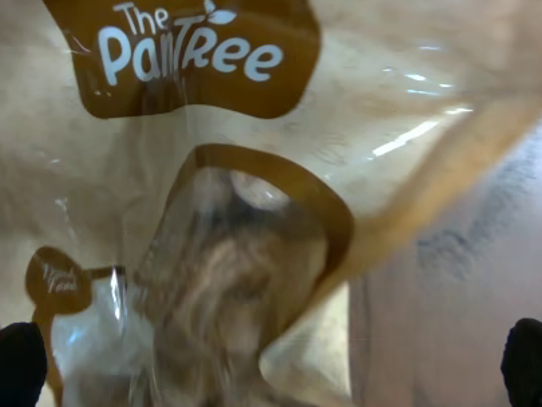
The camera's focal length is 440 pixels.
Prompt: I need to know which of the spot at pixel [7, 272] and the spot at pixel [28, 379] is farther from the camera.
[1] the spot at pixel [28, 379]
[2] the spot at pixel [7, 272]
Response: 2

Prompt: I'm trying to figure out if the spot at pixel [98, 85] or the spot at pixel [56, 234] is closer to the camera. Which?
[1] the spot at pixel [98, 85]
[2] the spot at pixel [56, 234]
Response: 1

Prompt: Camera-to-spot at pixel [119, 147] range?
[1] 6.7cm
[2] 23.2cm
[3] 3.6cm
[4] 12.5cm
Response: 4

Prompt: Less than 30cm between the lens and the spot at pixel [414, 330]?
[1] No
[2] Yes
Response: 2

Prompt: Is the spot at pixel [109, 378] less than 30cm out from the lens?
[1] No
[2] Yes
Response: 2

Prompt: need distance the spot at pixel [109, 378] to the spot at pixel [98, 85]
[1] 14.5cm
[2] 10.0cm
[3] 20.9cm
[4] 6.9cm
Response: 2

